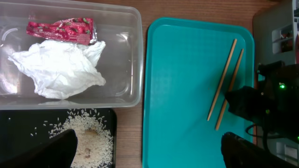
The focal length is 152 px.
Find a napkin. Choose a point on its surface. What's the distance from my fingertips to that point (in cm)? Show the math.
Where the fingertips would meet: pixel (148, 138), depth ≈ 9.5 cm
Napkin: pixel (61, 70), depth ≈ 32.5 cm
Ahead = object depth − fingertip depth = 32.5 − 9.5 = 23.0 cm
Right of the fingertips ≈ -19.0 cm
Down from the fingertips ≈ -6.4 cm
Distance = √(ahead² + right² + down²) = √(23.0² + (-19.0)² + (-6.4)²) = 30.5 cm
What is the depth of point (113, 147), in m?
0.366
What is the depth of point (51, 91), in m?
0.323
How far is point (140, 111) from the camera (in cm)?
38.2
